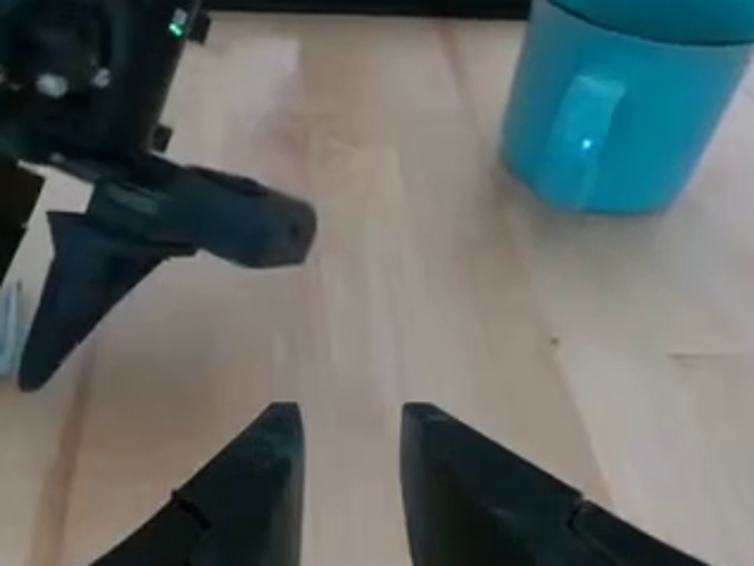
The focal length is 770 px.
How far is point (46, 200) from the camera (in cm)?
37.3
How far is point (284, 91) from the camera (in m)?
0.452
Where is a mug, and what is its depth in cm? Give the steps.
Pixel: (683, 3)
Edge pixels: (519, 58), (728, 101)
Span in pixels = sqrt((728 - 519)^2 + (101 - 58)^2) = 213 px
True span ≈ 9.3 cm
Depth = focal length * true span / span in pixels = 770 * 9.3 / 213 = 33.6 cm
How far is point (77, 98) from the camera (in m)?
0.227
